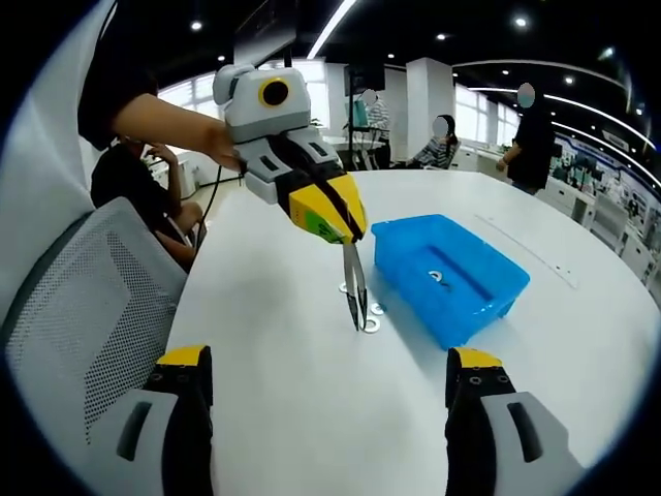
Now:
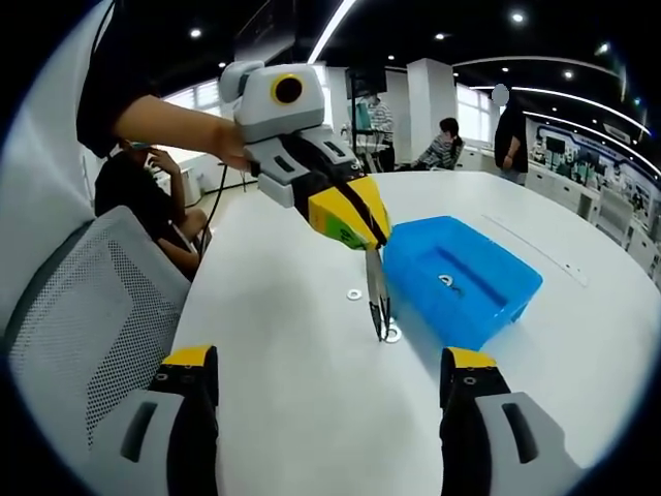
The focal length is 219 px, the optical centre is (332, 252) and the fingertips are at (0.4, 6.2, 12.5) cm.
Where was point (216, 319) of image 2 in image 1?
[210, 312]
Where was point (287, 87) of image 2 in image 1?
[274, 90]
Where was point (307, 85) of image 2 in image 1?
[293, 88]
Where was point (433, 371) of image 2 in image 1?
[422, 364]
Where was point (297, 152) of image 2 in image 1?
[283, 152]
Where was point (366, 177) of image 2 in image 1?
[346, 175]
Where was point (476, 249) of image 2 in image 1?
[466, 247]
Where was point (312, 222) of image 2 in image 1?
[293, 217]
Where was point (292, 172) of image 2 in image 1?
[276, 170]
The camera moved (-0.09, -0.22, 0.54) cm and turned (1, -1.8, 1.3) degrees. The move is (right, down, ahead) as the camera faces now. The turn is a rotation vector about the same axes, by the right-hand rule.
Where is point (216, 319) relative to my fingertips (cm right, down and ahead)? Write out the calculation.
Match in image 1: (210, 312)
Lens distortion: too large to triangulate
Depth ≈ 21.0 cm
Right of the camera ≈ -12.9 cm
Down from the camera ≈ 7.5 cm
Offset = (right, down, depth) - fingertips = (-12.9, 7.5, 21.0) - (0.4, 6.2, 12.5) = (-13.3, 1.3, 8.5) cm
If I closed now, would that point be between the fingertips? no
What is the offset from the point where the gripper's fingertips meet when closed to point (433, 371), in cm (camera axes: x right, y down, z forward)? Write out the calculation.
Match in image 1: (422, 364)
Lens distortion: too large to triangulate
Depth ≈ 14.6 cm
Right of the camera ≈ 8.3 cm
Down from the camera ≈ 9.8 cm
Offset = (right, down, depth) - fingertips = (8.3, 9.8, 14.6) - (0.4, 6.2, 12.5) = (7.9, 3.6, 2.1) cm
If I closed now, would that point be between the fingertips? no
